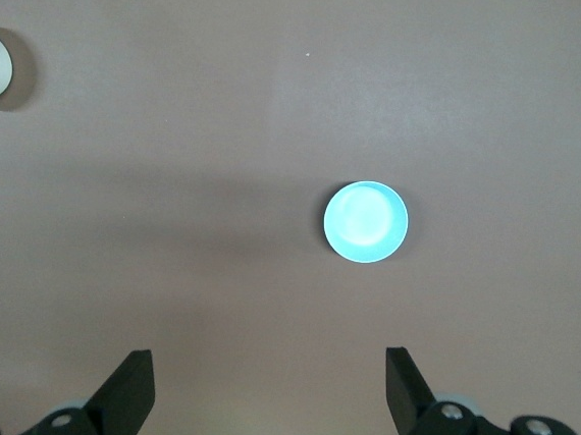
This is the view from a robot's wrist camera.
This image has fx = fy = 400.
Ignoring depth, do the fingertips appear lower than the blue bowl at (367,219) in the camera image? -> yes
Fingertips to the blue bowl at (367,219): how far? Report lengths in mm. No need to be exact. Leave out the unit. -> 447
